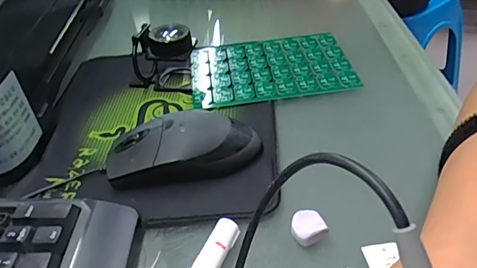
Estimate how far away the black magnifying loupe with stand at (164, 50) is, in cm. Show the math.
Endpoints: (166, 24), (166, 91)
Physical size ≈ 6.5 cm
Size in the image = 91 - 24 = 67 px
Focal length ≈ 450 px
Distance from the camera = focal length × physical size / size in the image = 450 × 6.5 / 67 = 43.7 cm
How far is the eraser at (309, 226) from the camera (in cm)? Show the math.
Endpoints: (296, 211), (317, 242)
Physical size ≈ 2.3 cm
Size in the image = √((317 - 296)² + (242 - 211)²) = 37 px
Distance from the camera = focal length × physical size / size in the image = 450 × 2.3 / 37 = 28.0 cm
